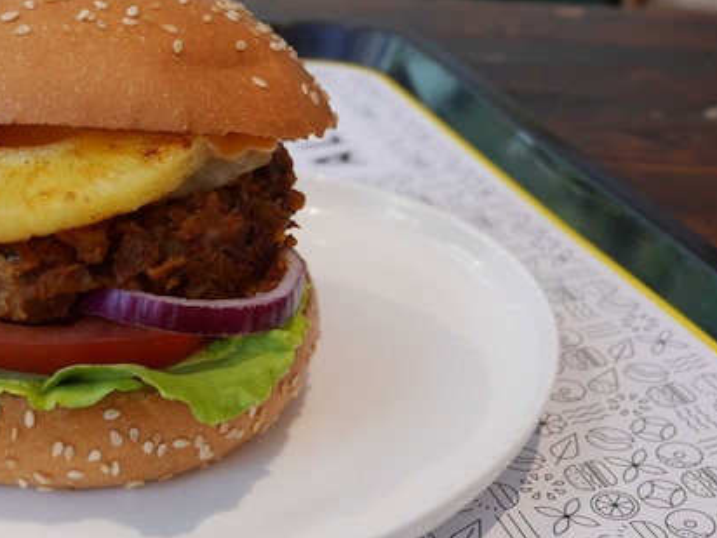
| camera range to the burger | 0.432 metres |
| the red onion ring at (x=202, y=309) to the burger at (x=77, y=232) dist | 0.034 metres |
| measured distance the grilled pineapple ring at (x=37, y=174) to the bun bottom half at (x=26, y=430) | 0.057 metres |
